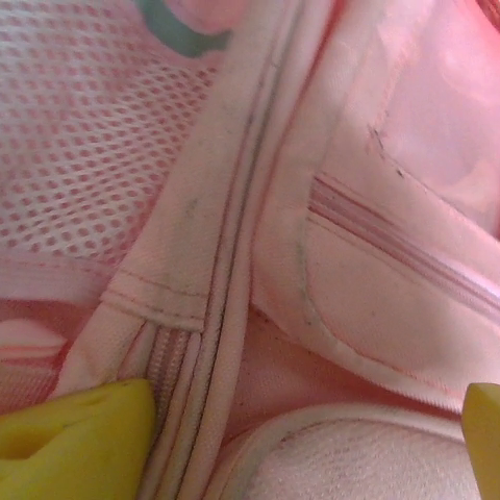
Along the gripper's pointing direction, would the backpack at (420,208) lie beyond a 90mm advance? (Y/N) N
What is the lateral distance, with direction, from the gripper tips to the backpack at (420,208)? Report lengths in millimetres. Number only. Count right as positive. 33
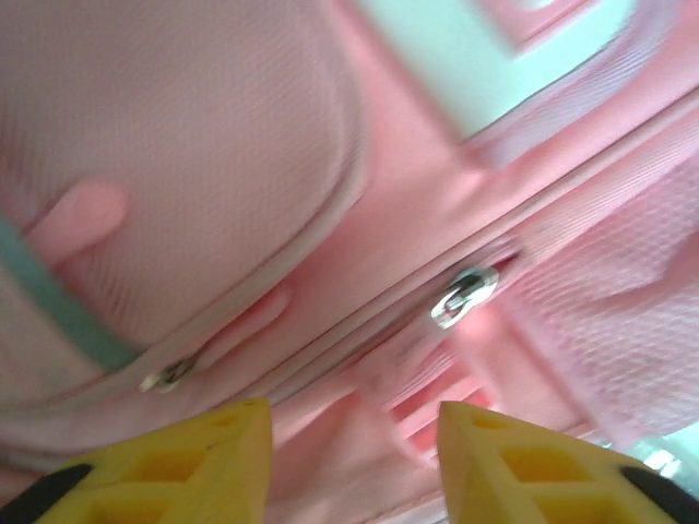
Along the gripper's pointing direction, would the pink fabric at (360,360) lie beyond a 60mm advance? (Y/N) N
What is the lateral distance, with direction, from the gripper tips to the pink fabric at (360,360)? Report lengths in millimetres. Number only. Count right as positive. 2
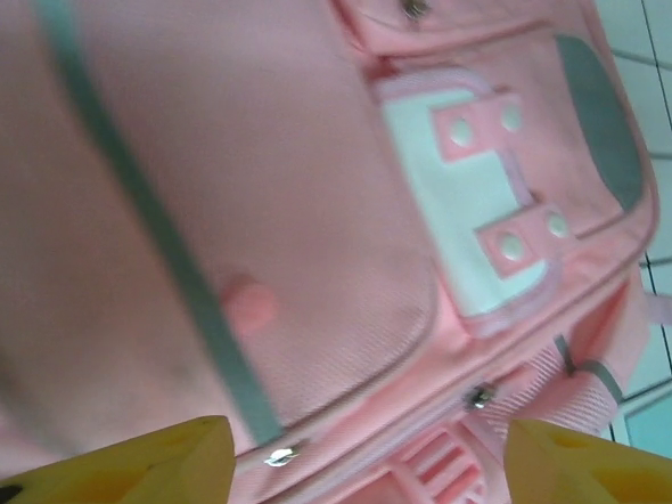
Along the gripper's pointing direction, would the backpack at (285,205) lie beyond a 50mm advance? (Y/N) Y
What is the lateral distance, with direction, from the gripper tips to the backpack at (285,205)? Report lengths in millimetres. Number only. Positive means right. -29
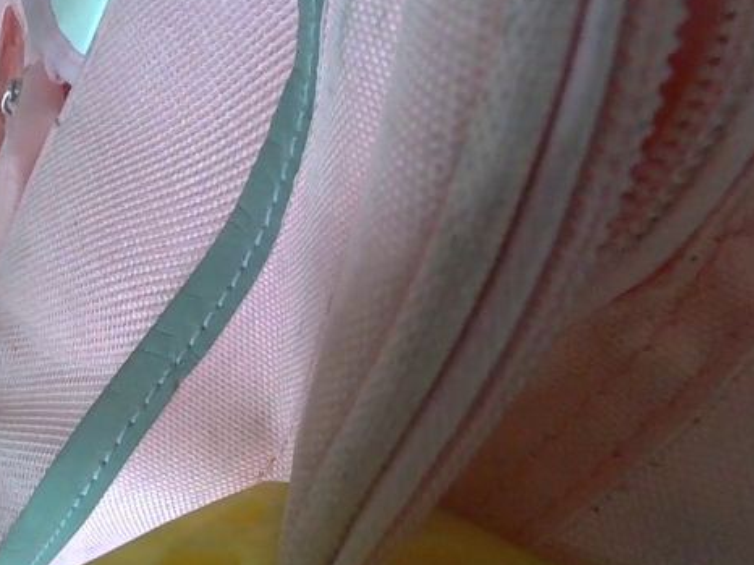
What is the lateral distance, with direction, from the gripper tips to the backpack at (358,501)? Report lengths in millimetres. Number only. Use signs: + is right. 5
